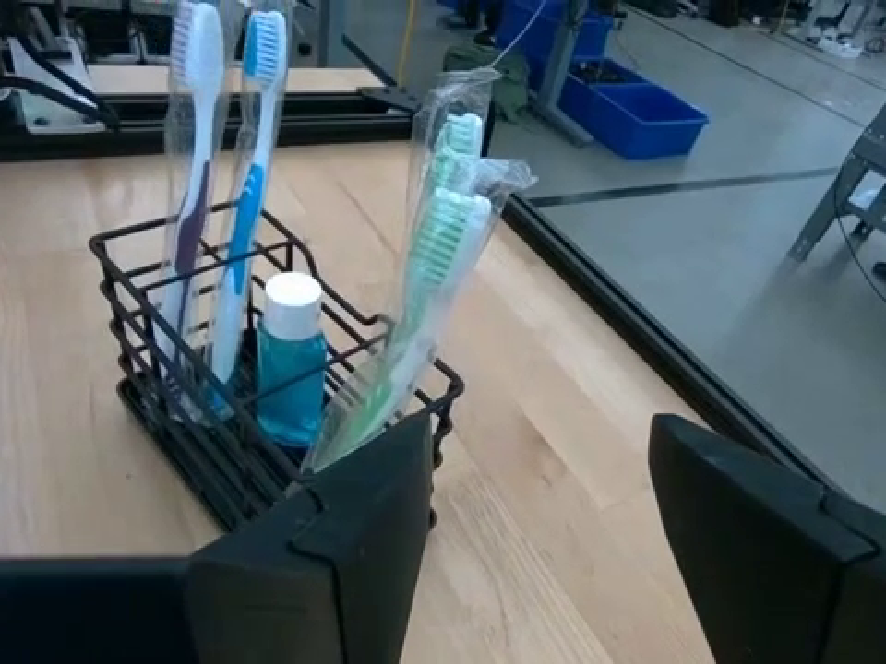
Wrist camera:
How much approach distance remains between the fingertips and the teal tube?
Options: 92 millimeters | 136 millimeters
136 millimeters
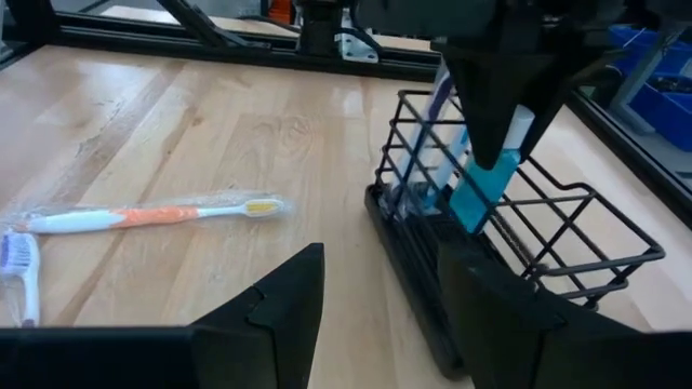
How much approach distance remains between the fingertips and the teal toothpaste tube at <480, 193>?
Options: 343 millimeters | 105 millimeters | 190 millimeters | 58 millimeters
105 millimeters
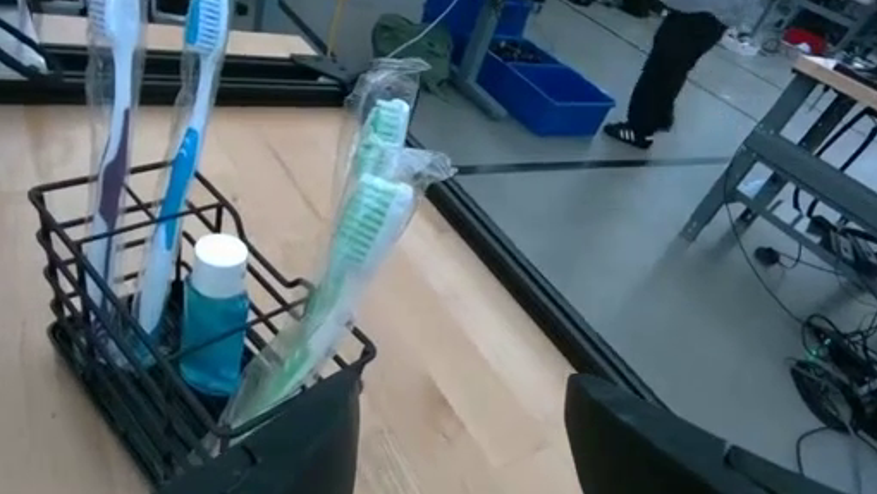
How much approach distance remains between the fingertips and the teal tube?
Options: 289 millimeters | 64 millimeters | 136 millimeters | 30 millimeters
136 millimeters
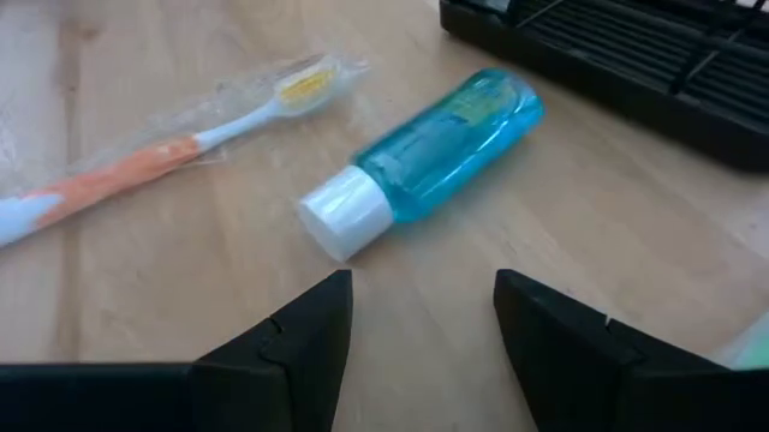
How much approach distance remains between the fingertips and the teal toothpaste tube at <422, 159>? A rough figure will do.
20 millimeters.
